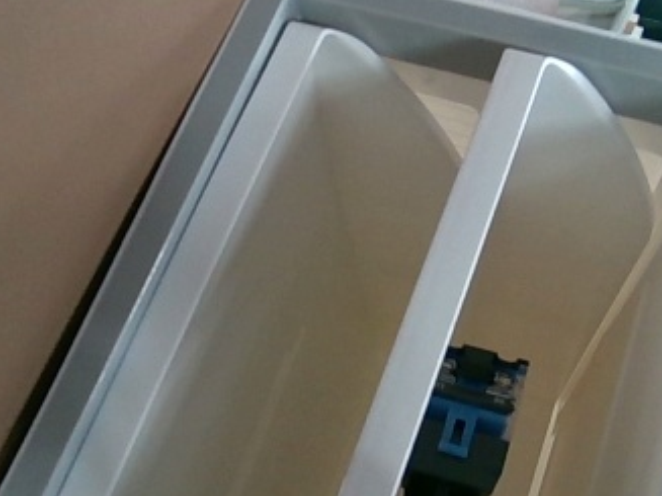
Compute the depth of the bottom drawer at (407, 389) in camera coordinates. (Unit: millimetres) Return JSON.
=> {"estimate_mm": 175}
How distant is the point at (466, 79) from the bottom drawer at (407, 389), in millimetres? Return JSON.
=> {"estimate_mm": 107}
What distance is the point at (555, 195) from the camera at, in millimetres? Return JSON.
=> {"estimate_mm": 254}
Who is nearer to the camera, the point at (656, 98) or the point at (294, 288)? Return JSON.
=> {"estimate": "point at (656, 98)"}
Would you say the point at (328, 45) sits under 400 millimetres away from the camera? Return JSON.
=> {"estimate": true}
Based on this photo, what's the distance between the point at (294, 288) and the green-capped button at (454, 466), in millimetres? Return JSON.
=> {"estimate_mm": 90}
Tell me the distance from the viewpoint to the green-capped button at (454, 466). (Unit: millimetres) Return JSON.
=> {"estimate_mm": 204}
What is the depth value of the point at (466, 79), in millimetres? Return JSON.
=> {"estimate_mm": 239}
